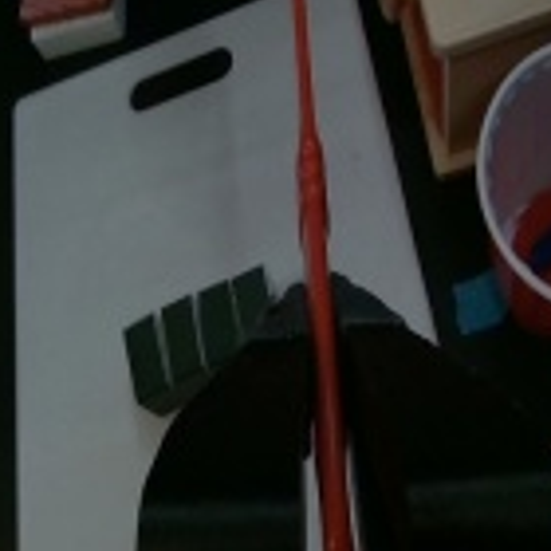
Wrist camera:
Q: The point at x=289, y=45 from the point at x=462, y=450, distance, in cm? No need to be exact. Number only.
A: 39
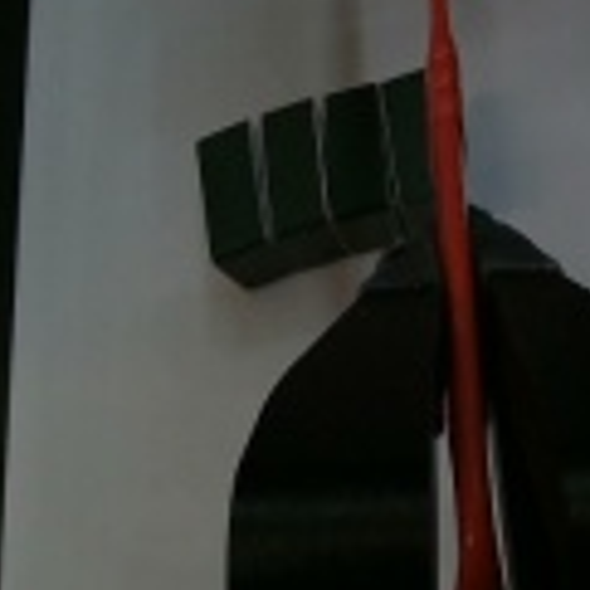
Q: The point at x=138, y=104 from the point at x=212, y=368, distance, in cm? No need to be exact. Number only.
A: 10
